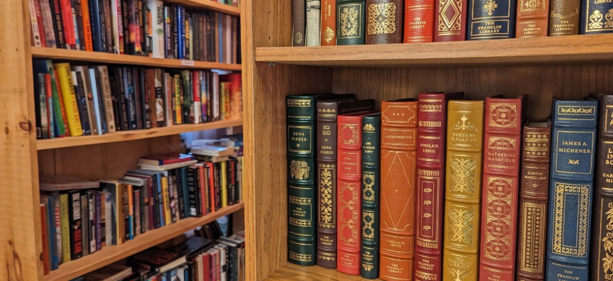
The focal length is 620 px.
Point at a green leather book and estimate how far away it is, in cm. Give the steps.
Location: (302, 176)
Opposite edges: (299, 263), (304, 95)
Size in the image = √((304 - 299)² + (263 - 95)²) = 168 px
Actual size ≈ 23.6 cm
Distance = focal length × actual size / size in the image = 620 × 23.6 / 168 = 87.1 cm
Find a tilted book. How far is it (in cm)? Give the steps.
Location: (330, 174)
Opposite edges: (321, 265), (336, 100)
Size in the image = √((336 - 321)² + (265 - 100)²) = 166 px
Actual size ≈ 22.8 cm
Distance = focal length × actual size / size in the image = 620 × 22.8 / 166 = 85.2 cm
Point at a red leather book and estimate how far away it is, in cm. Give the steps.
Location: (349, 193)
Opposite edges: (348, 273), (351, 113)
Size in the image = √((351 - 348)² + (273 - 113)²) = 160 px
Actual size ≈ 21.7 cm
Distance = focal length × actual size / size in the image = 620 × 21.7 / 160 = 84.1 cm
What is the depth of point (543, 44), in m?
0.668
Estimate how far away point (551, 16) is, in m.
0.712
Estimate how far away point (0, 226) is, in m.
1.227
